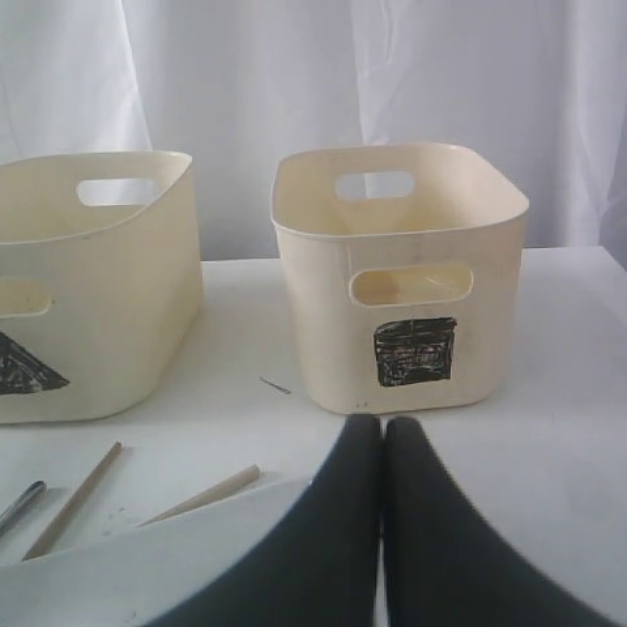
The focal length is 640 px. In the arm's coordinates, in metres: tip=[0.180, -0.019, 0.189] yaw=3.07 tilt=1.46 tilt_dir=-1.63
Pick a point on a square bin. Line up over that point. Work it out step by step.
Square bin: at (404, 261)
Where the gripper would land: below the image
Error right in the image ≈ 0.011 m
Error up in the image ≈ 0.254 m
Image right, in the arm's axes = (cos(yaw), sin(yaw)) = (cos(3.07), sin(3.07)) = (-0.997, 0.072)
Image up, in the arm's axes = (-sin(yaw), cos(yaw)) = (-0.072, -0.997)
Move = error right × image right + error up × image up = 0.011 × (-0.997, 0.072) + 0.254 × (-0.072, -0.997) = (-0.029, -0.252) m
Target = tip + move = (0.180, -0.019) + (-0.029, -0.252) = (0.151, -0.271) m
Length of the move = √((-0.029)² + (-0.252)²) = 0.254 m
Lined up before moving (within 0.02 m)? 0.254 ≥ 0.02, so no
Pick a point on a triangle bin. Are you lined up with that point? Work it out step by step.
Triangle bin: at (84, 301)
Where the gripper would land: below the image
Error right in the image ≈ -0.197 m
Error up in the image ≈ 0.280 m
Image right, in the arm's axes = (cos(yaw), sin(yaw)) = (cos(3.07), sin(3.07)) = (-0.997, 0.072)
Image up, in the arm's axes = (-sin(yaw), cos(yaw)) = (-0.072, -0.997)
Move = error right × image right + error up × image up = -0.197 × (-0.997, 0.072) + 0.280 × (-0.072, -0.997) = (0.176, -0.293) m
Target = tip + move = (0.180, -0.019) + (0.176, -0.293) = (0.356, -0.312) m
Length of the move = √(0.176² + (-0.293)²) = 0.342 m
Lined up (within 0.02 m)? 0.342 ≥ 0.02, so no
